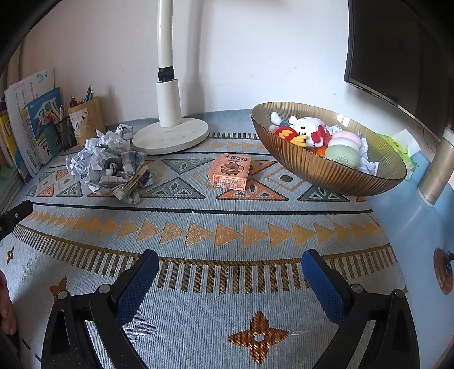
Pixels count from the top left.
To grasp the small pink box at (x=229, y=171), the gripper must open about 4.7 cm.
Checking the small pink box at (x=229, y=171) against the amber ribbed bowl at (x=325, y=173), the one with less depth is the amber ribbed bowl.
